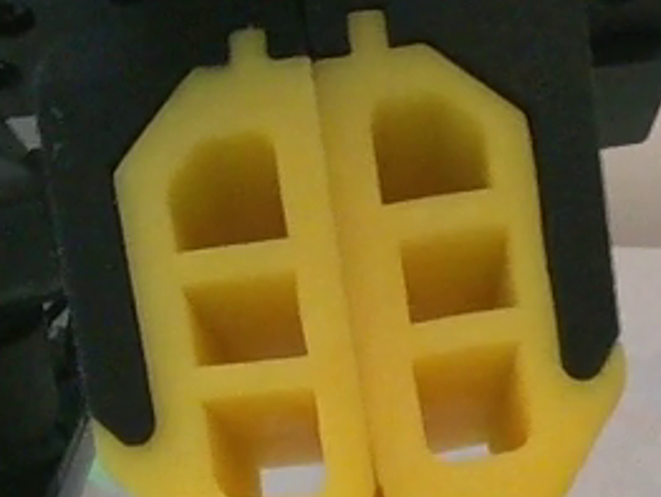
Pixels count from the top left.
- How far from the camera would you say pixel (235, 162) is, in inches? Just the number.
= 3.8
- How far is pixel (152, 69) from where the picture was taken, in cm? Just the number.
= 9.5
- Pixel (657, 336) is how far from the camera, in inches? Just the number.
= 20.7
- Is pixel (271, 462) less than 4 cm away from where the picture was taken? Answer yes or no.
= No.
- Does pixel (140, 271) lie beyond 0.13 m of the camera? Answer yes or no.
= No.
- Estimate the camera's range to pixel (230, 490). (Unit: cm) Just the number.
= 9.3
